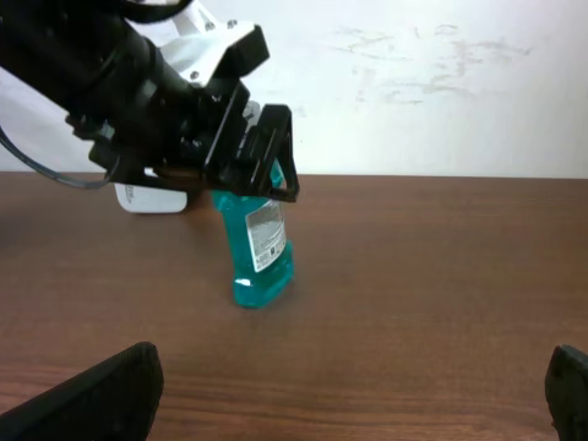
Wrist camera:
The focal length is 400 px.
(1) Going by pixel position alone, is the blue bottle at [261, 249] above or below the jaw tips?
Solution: Above.
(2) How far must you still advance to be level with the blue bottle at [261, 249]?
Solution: 9 inches.
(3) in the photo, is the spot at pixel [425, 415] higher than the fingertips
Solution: No.
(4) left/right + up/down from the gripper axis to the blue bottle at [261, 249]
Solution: Left by 3 inches, down by 4 inches.
